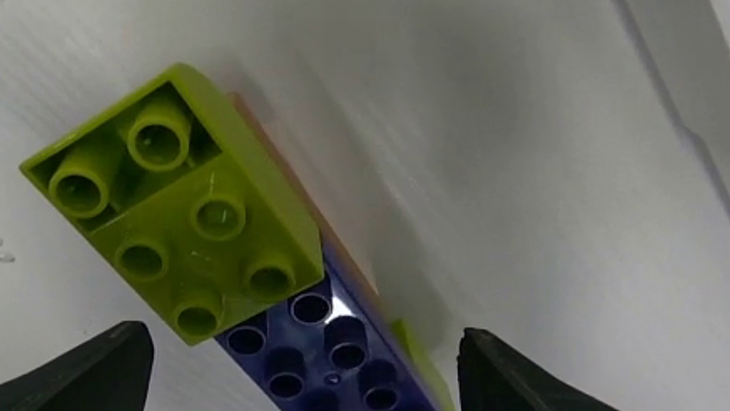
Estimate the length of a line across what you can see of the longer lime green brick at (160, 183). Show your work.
Physical size ~ 4.6 cm
Endpoints: (108, 109), (253, 315)
Size in pixels = sqrt((253 - 108)**2 + (315 - 109)**2) = 252 px
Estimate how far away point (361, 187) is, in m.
0.167
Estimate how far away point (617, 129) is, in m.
0.163
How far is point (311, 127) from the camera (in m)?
0.157
